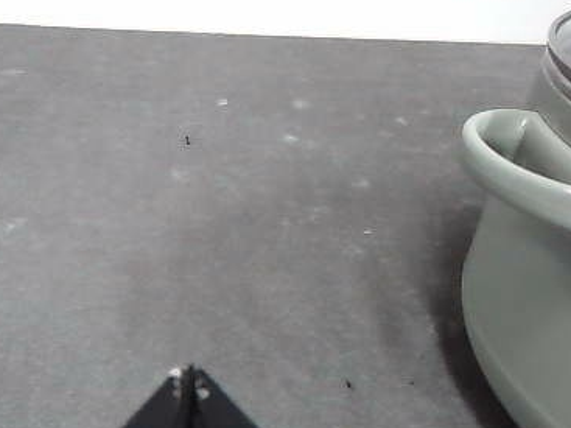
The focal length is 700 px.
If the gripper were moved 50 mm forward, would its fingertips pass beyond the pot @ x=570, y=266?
No
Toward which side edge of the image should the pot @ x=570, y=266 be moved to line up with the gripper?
Left
